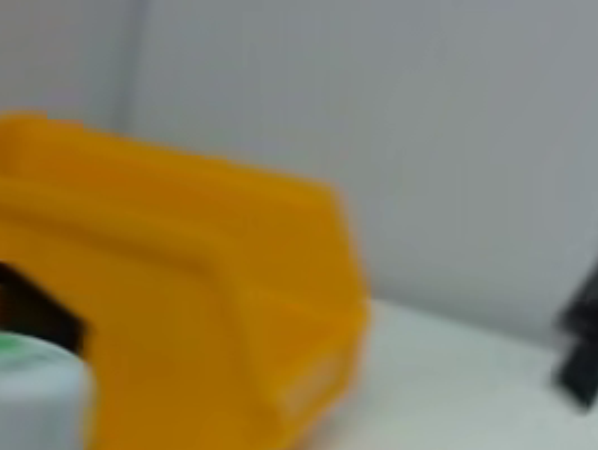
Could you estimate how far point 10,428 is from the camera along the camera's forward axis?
222mm

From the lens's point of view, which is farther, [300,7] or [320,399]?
[300,7]

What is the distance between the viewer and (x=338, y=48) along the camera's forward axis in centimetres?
93.8

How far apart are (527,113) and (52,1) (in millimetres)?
313

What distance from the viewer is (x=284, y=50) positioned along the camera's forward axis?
95.2cm

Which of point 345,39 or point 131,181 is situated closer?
point 131,181

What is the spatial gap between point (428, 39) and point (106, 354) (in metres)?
0.41

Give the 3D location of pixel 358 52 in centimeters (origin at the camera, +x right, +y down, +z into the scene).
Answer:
(4.0, -11.6, 93.5)

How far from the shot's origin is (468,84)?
35.98 inches

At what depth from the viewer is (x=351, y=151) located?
0.95 m

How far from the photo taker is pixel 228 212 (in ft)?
2.27

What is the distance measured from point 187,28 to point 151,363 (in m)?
0.44

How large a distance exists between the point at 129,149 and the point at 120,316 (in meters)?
0.15

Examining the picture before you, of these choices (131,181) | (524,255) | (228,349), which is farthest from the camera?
(524,255)

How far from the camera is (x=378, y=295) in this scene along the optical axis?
37.89 inches

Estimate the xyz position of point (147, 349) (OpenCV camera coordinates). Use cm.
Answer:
(-6.5, 5.3, 58.0)

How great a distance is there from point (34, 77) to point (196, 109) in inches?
6.24

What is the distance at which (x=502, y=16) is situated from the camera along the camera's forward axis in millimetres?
898

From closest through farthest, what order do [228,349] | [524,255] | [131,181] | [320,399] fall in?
[228,349] < [320,399] < [131,181] < [524,255]

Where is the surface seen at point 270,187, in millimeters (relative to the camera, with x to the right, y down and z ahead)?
(-14, -19, 681)

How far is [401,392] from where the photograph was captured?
2.507 ft

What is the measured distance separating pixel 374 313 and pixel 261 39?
0.692 feet

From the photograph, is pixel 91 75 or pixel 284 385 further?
pixel 91 75
